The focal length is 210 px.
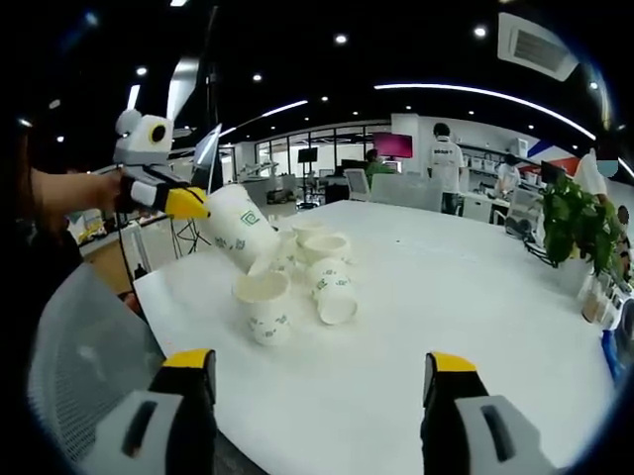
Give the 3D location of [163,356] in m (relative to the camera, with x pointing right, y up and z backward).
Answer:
(-0.230, -0.155, -0.216)

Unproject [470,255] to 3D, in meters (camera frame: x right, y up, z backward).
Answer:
(0.435, -0.010, -0.485)

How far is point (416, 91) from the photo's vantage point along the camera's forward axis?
112.21 inches

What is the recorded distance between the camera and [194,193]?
0.190m

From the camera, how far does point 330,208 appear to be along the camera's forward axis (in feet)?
3.522

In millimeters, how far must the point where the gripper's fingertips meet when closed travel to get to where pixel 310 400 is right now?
114

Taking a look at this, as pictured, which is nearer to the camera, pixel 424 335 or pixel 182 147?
pixel 424 335

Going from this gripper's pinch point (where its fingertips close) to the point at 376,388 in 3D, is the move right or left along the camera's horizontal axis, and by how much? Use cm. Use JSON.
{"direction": "right", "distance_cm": 5.2}

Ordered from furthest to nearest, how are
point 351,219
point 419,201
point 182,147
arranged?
point 182,147 > point 419,201 > point 351,219

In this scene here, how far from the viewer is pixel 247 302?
0.213 metres

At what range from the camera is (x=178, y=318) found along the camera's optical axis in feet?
0.962

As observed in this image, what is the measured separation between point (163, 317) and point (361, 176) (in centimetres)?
209.6

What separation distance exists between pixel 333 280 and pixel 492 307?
310 mm

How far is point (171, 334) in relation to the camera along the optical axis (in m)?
0.253

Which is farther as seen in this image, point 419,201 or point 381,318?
point 419,201

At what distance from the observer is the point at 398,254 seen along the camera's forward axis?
0.512m

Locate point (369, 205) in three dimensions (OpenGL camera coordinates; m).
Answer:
(0.288, 0.271, -1.152)

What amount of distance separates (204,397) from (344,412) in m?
0.160

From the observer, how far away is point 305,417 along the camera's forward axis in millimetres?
159

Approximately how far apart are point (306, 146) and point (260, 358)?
5.684 metres

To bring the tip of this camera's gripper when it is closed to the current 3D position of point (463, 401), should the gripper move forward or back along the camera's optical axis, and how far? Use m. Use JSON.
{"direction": "back", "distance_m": 0.080}

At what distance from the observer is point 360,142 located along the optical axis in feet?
15.725

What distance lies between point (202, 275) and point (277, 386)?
0.347 metres

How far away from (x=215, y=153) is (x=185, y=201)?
485 millimetres

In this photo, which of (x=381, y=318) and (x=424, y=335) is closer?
(x=424, y=335)

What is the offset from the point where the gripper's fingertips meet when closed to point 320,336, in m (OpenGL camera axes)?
(-0.009, -0.060, -0.141)

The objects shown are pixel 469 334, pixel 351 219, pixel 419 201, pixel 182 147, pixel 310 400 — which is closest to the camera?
pixel 310 400
